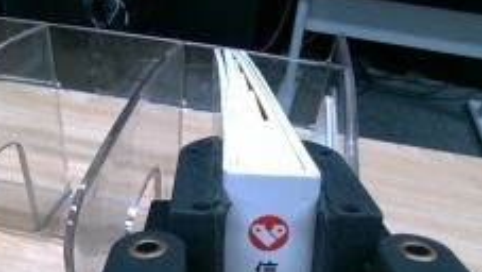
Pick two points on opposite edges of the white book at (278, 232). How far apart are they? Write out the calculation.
Actual size ≈ 1.6 cm
Endpoints: (226, 232), (313, 232)
Size in pixels = 313 - 226 = 87 px
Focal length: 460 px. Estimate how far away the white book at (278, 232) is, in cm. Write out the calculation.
Distance = focal length · actual size / size in pixels = 460 · 1.6 / 87 = 8.5 cm
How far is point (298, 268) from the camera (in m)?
0.09
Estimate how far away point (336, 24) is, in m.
1.66
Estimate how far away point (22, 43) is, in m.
0.23
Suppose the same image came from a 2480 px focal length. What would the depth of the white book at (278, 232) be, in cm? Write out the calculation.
Distance = focal length · actual size / size in pixels = 2480 · 1.6 / 87 = 45.6 cm
